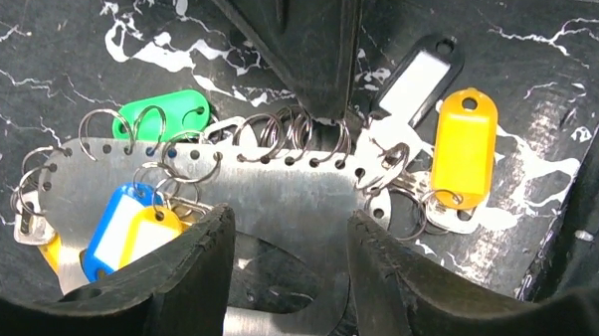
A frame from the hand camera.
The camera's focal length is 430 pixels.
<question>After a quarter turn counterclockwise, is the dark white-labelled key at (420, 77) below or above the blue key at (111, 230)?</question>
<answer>Above.</answer>
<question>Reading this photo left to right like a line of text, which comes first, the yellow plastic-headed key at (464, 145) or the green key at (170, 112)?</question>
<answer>The green key.</answer>
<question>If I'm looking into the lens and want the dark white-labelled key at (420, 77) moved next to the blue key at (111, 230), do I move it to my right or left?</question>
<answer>Right.</answer>
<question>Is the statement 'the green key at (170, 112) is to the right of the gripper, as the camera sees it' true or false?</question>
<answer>False.</answer>
